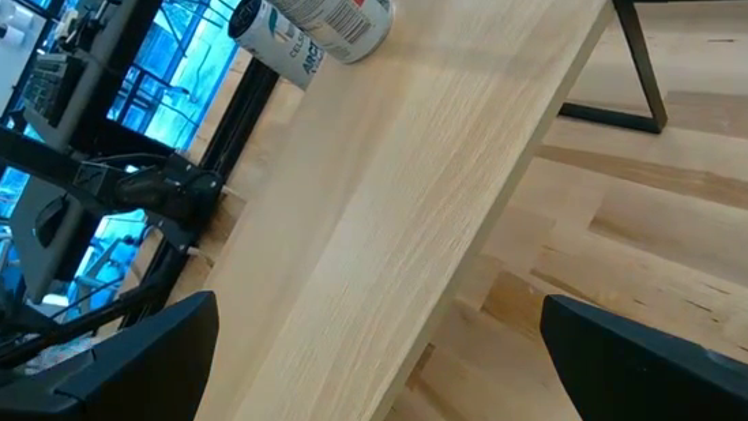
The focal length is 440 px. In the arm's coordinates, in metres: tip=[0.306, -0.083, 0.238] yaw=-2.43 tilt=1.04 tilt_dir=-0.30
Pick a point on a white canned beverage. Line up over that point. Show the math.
White canned beverage: at (342, 15)
Spot straight below the gripper: (551, 366)
Offset right in the image ≈ -0.069 m
Offset up in the image ≈ 0.219 m
Image right, in the arm's axes = (cos(yaw), sin(yaw)) = (cos(-2.43), sin(-2.43)) = (-0.757, -0.653)
Image up, in the arm's axes = (-sin(yaw), cos(yaw)) = (0.653, -0.757)
Move = offset right × image right + offset up × image up = -0.069 × (-0.757, -0.653) + 0.219 × (0.653, -0.757) = (0.195, -0.121) m
Target = tip + move = (0.306, -0.083) + (0.195, -0.121) = (0.501, -0.204) m
Length of the move = √(0.195² + (-0.121)²) = 0.229 m
Lined up already (within 0.02 m)? 0.229 ≥ 0.02, so no
